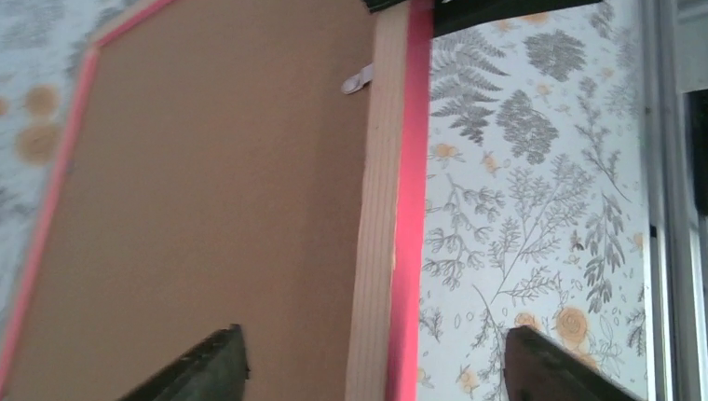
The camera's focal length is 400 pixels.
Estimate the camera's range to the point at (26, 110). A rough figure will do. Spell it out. Fourteen inches
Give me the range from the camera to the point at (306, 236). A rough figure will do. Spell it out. Seven inches
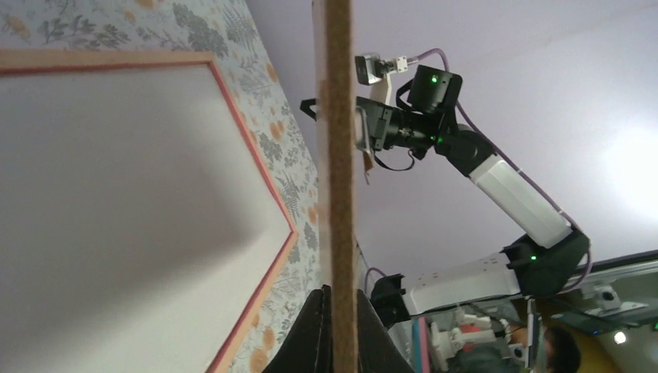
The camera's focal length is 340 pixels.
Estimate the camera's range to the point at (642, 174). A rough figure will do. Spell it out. Thirty inches
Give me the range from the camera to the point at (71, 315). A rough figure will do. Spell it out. Ten inches
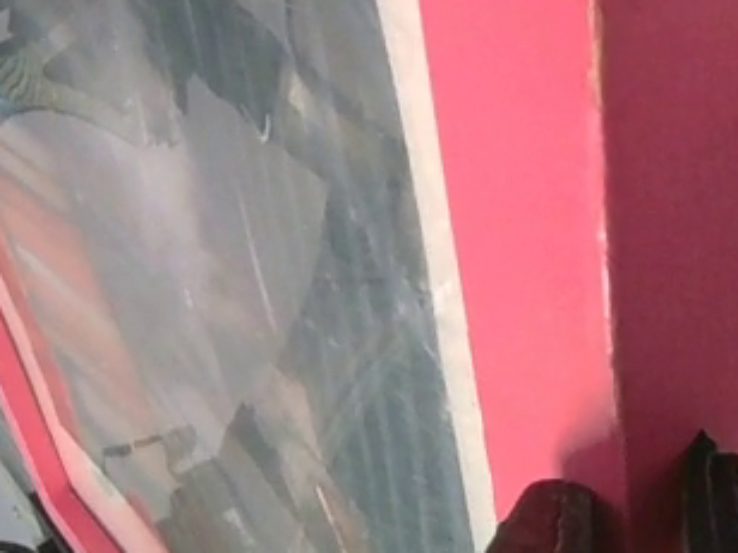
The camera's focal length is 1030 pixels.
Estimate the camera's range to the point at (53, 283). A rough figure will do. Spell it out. Thirteen inches
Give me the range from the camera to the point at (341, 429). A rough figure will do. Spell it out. Seven inches
